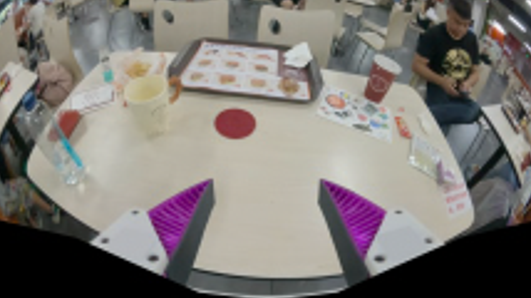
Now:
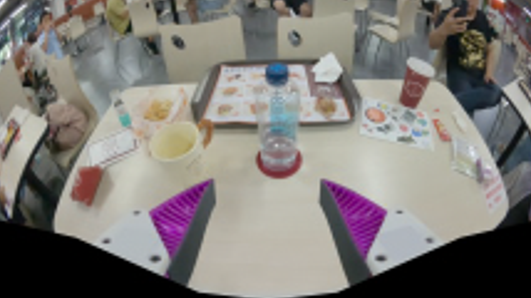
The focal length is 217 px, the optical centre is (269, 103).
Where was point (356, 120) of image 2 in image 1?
[315, 102]
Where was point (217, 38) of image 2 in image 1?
[204, 17]
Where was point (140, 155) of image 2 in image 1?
[116, 105]
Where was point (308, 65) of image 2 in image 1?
[282, 51]
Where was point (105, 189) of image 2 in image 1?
[80, 132]
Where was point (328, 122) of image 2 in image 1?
[288, 99]
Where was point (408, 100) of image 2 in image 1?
[372, 94]
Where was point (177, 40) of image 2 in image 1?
[167, 15]
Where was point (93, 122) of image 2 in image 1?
[78, 84]
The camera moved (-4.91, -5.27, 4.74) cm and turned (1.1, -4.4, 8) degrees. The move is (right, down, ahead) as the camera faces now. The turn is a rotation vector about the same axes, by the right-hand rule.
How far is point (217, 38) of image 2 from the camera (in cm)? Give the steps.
In image 1: (204, 17)
Lens distortion: too large to triangulate
Estimated depth ≈ 81.9 cm
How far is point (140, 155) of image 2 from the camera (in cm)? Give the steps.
In image 1: (116, 105)
Lens distortion: too large to triangulate
Estimated depth ≈ 42.9 cm
